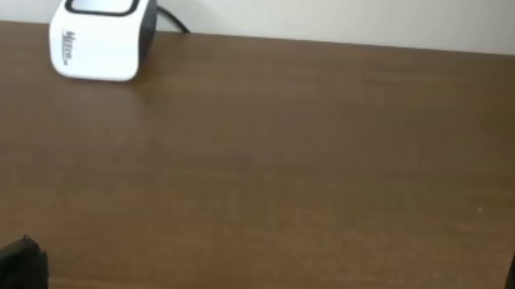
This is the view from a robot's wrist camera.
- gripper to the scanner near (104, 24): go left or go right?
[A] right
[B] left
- [B] left
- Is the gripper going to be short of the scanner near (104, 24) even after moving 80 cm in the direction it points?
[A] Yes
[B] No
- [B] No
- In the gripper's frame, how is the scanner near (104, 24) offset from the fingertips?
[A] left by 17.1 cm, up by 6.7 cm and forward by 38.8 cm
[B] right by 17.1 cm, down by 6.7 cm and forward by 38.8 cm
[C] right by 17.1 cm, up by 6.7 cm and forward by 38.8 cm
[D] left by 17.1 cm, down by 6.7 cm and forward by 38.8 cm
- [D] left by 17.1 cm, down by 6.7 cm and forward by 38.8 cm
